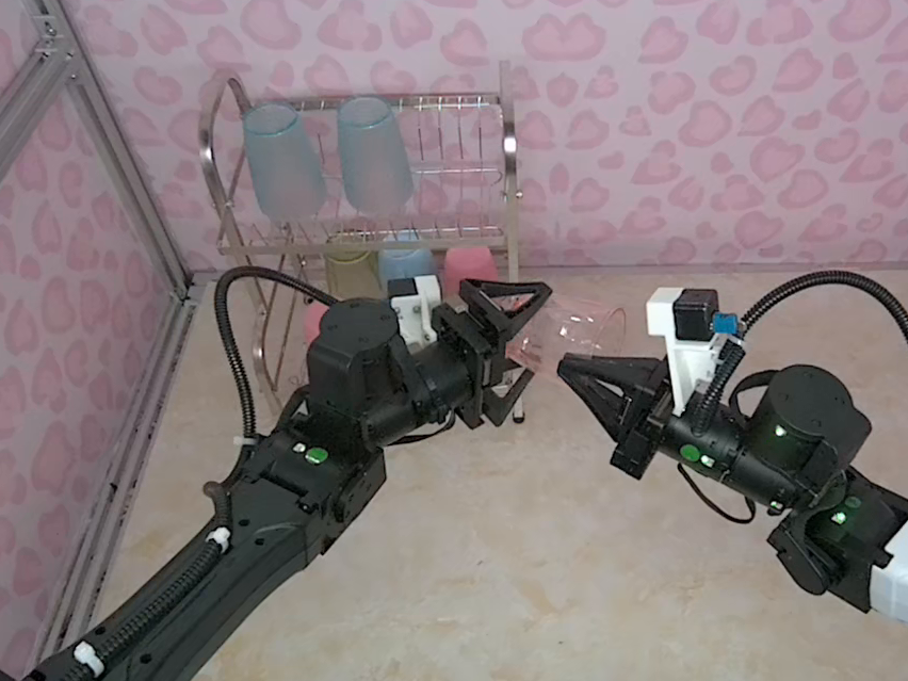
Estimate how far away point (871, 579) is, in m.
0.542
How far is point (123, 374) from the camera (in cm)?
112.5
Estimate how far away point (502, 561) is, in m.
0.934
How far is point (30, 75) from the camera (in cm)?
88.5
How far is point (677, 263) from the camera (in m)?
1.258
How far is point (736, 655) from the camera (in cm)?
86.2
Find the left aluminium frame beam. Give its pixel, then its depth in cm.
(50, 61), 90.7 cm
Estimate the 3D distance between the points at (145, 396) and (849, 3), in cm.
106.3
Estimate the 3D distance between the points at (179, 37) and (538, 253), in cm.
57.2
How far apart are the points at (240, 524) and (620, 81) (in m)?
0.754
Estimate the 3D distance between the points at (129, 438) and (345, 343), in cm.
68.7
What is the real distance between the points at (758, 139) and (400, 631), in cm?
78.2
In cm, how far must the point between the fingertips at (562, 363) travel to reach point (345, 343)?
19.0
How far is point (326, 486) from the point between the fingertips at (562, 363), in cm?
21.9
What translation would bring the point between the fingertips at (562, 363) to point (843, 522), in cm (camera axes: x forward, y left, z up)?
-9.8, -19.4, -11.0
